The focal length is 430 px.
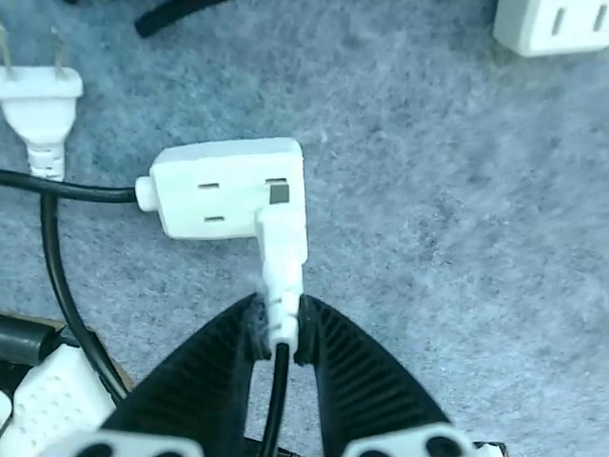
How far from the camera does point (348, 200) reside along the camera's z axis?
0.163m

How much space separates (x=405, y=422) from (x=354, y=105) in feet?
0.330

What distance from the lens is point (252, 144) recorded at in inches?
5.70

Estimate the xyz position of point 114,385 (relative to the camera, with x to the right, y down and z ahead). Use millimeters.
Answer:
(-92, 71, 197)

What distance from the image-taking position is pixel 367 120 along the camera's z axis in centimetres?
14.8

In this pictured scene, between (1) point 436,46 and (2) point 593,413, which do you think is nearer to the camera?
(1) point 436,46

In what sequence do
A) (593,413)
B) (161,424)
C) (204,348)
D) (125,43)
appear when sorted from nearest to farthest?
(161,424)
(204,348)
(125,43)
(593,413)

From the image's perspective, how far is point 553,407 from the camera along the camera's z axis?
9.08 inches

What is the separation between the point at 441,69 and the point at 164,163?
9.5 cm

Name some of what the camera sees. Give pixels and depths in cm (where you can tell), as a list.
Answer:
- loose plug (38, 100): 13.1 cm
- held plug (283, 258)
- black cable (52, 276)
- outlet socket (214, 200): 14.3 cm

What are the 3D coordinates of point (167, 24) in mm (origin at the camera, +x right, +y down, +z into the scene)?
(-44, -61, 129)

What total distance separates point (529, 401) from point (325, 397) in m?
0.182

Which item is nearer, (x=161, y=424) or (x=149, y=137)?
(x=161, y=424)

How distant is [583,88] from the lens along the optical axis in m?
0.145

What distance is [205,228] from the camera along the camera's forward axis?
0.148 metres

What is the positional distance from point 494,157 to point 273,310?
98 millimetres

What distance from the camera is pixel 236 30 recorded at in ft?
0.433

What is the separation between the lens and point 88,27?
13.0 cm
